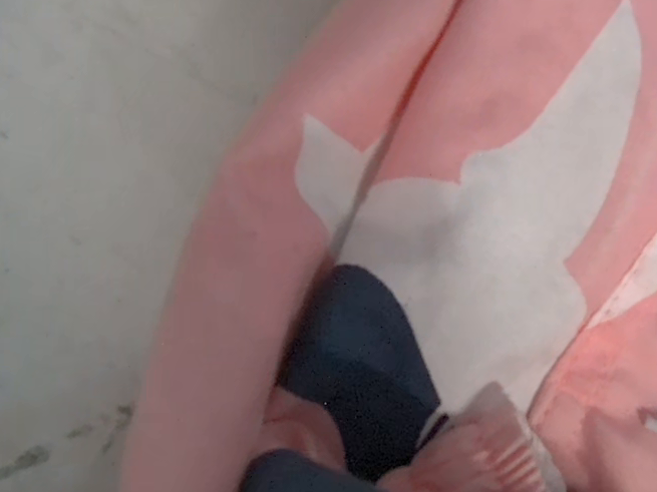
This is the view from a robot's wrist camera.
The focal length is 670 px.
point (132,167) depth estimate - 11.4 cm
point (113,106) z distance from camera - 11.5 cm
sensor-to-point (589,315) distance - 11.3 cm
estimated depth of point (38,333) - 10.8 cm
